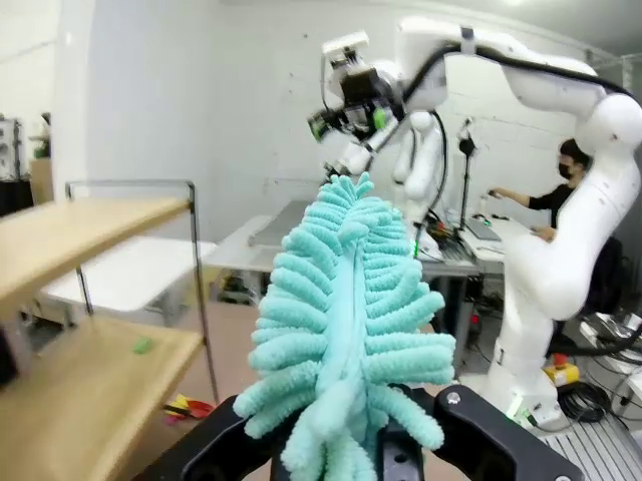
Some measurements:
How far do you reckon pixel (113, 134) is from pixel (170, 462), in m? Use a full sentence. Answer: The Euclidean distance from pixel (113, 134) to pixel (170, 462) measures 2.072 meters.
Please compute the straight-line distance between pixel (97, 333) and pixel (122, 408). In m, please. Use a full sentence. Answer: Between pixel (97, 333) and pixel (122, 408), the distance is 0.170 meters.
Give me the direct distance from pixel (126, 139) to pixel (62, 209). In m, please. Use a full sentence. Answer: The real-world distance between pixel (126, 139) and pixel (62, 209) is approximately 1.828 meters.
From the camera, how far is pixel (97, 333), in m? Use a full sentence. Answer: From the look of it, pixel (97, 333) is 0.427 meters from the camera.
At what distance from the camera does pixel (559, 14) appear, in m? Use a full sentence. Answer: Pixel (559, 14) lies at roughly 2.192 meters from the camera.
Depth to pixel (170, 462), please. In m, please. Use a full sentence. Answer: Pixel (170, 462) lies at roughly 0.078 meters from the camera.
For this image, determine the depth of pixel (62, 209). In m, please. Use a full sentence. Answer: The estimated depth of pixel (62, 209) from the camera is 0.328 meters.
